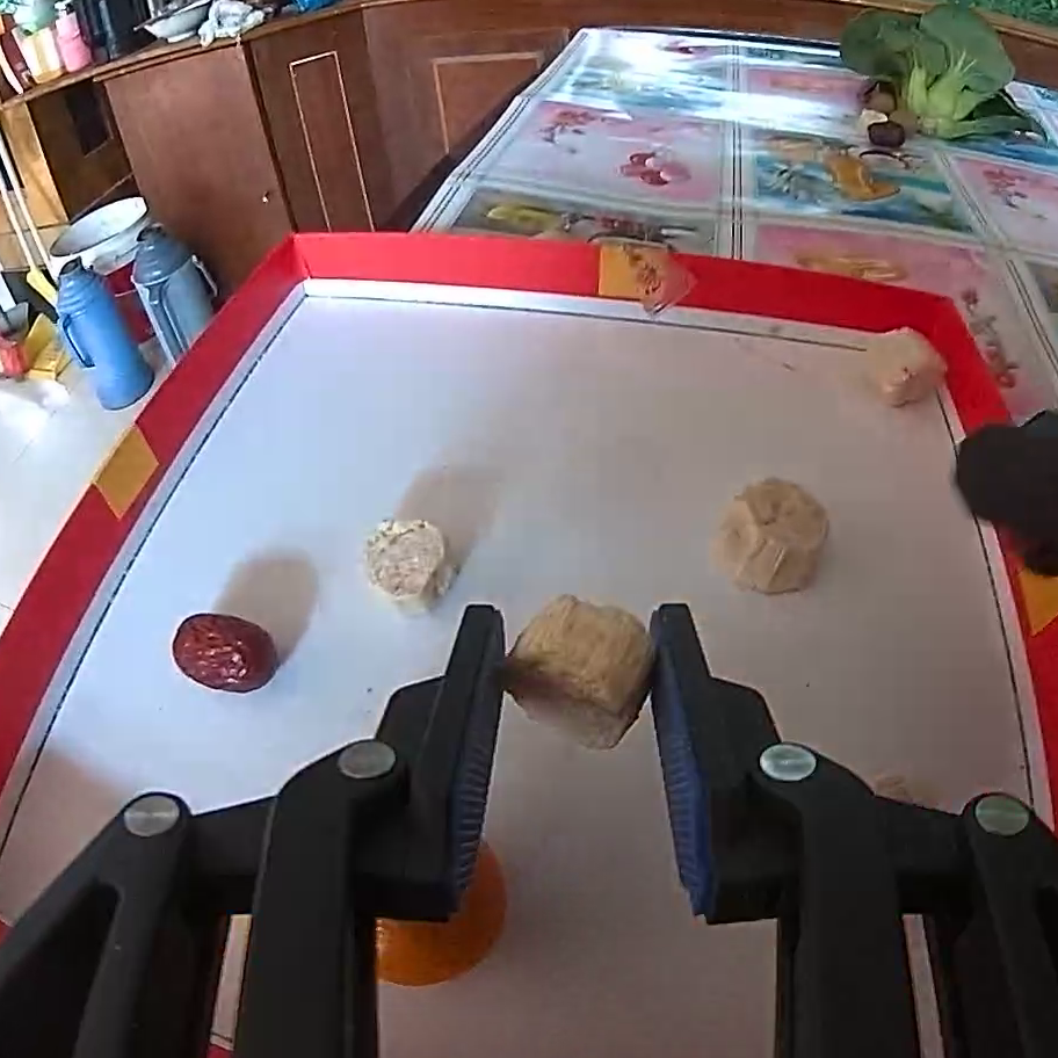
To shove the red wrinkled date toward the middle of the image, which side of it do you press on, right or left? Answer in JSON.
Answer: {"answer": "left"}
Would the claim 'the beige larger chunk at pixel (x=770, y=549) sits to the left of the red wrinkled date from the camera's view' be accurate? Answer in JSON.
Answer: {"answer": "no"}
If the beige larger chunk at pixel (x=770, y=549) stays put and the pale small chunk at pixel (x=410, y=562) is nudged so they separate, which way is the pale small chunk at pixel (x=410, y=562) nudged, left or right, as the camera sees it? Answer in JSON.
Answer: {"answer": "left"}
